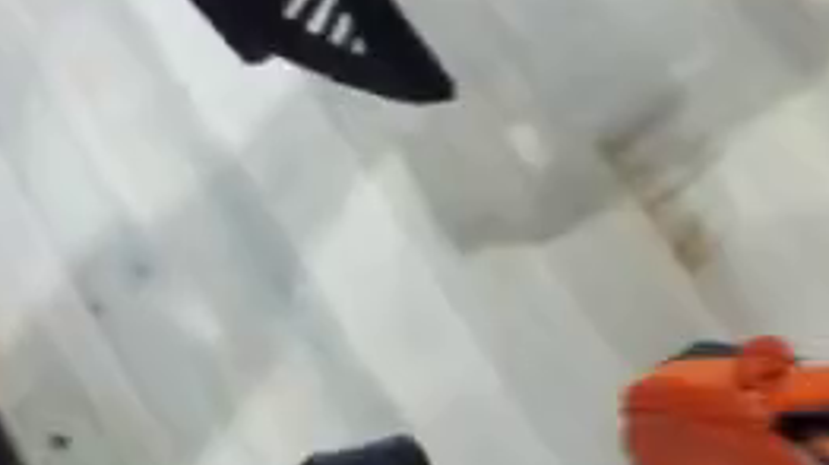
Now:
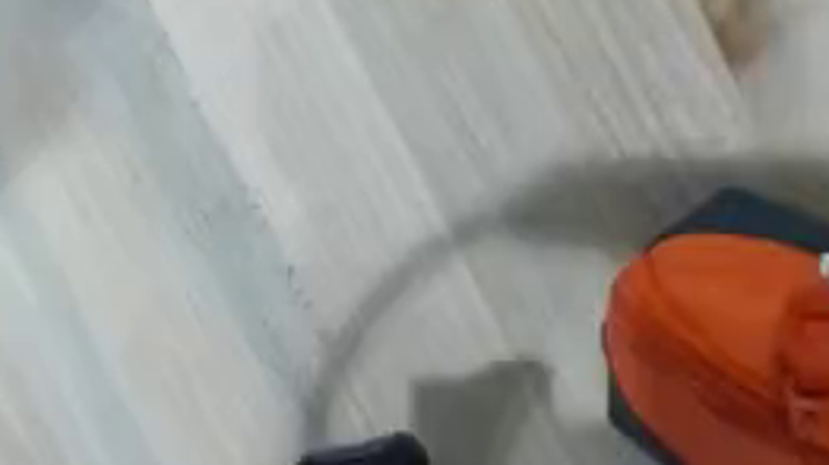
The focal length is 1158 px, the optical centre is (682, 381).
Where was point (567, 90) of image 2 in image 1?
[587, 305]
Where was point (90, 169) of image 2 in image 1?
[286, 402]
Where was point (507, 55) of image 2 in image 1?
[546, 290]
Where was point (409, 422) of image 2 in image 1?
out of view
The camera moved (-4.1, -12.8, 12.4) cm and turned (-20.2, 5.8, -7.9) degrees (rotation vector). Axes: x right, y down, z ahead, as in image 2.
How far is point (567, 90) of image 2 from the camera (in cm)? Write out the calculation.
In image 1: (587, 305)
Lens distortion: small
Corrected for the turn = (587, 305) rotated by (20.2, -5.8, 7.9) degrees = (495, -160)
Disparity in y = -160 - 90 = -250 px
Pixels from centre = -160 - 381 = -541 px
Depth = (focal length * move down - pixels from centre * move ahead) / disparity = (1158 * (-12.8) - (-541) * 12.4) / (-250) = (-14822.4 - (-6708.4)) / (-250) = -8114 / (-250) = 32.5 cm
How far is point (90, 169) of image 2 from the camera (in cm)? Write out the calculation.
In image 1: (286, 402)
Lens distortion: small
Corrected for the turn = (286, 402) rotated by (20.2, -5.8, 7.9) degrees = (147, -101)
Disparity in y = -101 - 169 = -270 px
Pixels from centre = -101 - 381 = -482 px
Depth = (focal length * move down - pixels from centre * move ahead) / disparity = (1158 * (-12.8) - (-482) * 12.4) / (-270) = (-14822.4 - (-5976.8)) / (-270) = -8845.6 / (-270) = 32.8 cm
